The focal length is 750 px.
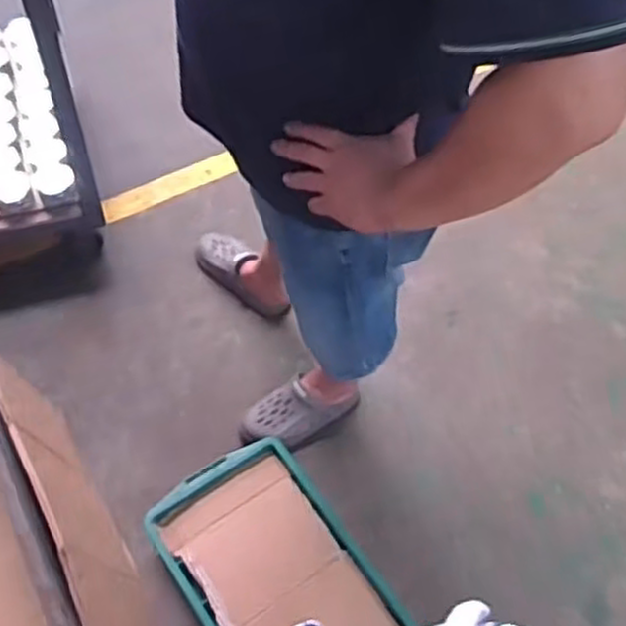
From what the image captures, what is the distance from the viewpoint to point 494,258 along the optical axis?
6.692 ft

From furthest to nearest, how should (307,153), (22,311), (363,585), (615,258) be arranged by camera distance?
(615,258), (22,311), (363,585), (307,153)

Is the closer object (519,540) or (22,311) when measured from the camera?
(519,540)

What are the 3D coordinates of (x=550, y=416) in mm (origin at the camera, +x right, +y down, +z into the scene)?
(526, 231, 1653)

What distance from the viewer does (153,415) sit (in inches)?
66.46

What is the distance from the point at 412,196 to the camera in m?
0.739

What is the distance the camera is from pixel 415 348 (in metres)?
1.837

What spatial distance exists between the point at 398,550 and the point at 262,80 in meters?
1.017

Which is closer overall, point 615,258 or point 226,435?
point 226,435

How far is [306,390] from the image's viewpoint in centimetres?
161.2

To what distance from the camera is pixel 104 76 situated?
7.627 ft

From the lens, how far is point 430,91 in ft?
2.599

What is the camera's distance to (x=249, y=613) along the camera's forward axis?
1.391 m

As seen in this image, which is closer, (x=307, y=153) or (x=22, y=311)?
(x=307, y=153)

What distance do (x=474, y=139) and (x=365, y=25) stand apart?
18.0 centimetres

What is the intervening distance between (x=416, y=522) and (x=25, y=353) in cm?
95.1

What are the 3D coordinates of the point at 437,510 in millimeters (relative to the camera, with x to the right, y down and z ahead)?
(252, 402, 1506)

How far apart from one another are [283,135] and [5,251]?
1099mm

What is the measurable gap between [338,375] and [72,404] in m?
0.697

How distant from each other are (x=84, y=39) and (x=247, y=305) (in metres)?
1.052

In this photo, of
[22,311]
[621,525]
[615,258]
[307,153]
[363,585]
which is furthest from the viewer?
[615,258]

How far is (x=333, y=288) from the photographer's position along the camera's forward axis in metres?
1.079

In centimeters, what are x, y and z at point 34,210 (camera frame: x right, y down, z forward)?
(-64.5, -23.5, 174.7)
